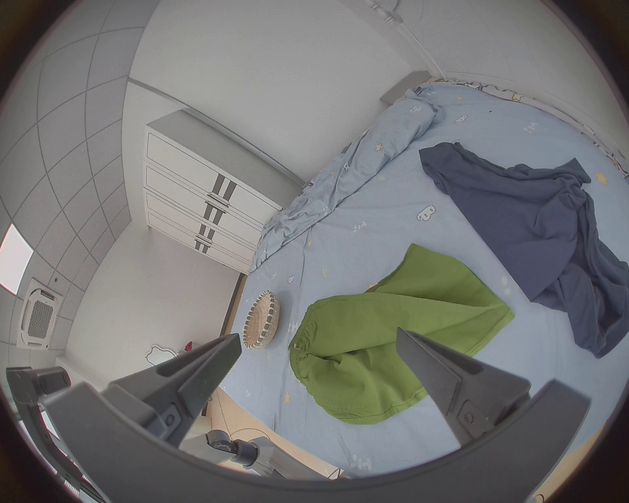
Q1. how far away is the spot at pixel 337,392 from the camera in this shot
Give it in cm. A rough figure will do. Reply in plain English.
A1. Seen from the camera, the spot at pixel 337,392 lies at a depth of 29 cm.

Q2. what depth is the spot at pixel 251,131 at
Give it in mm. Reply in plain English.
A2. The spot at pixel 251,131 sits 1402 mm from the camera.

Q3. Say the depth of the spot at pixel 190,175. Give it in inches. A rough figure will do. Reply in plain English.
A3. The distance between the lens and the spot at pixel 190,175 is 50 in.

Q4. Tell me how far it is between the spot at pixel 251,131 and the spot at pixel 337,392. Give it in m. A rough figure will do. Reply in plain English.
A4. The vector from the spot at pixel 251,131 to the spot at pixel 337,392 has a length of 1.97 m.

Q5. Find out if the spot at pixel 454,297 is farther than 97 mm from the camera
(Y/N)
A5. Y

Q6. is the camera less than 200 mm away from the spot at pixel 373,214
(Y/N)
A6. N

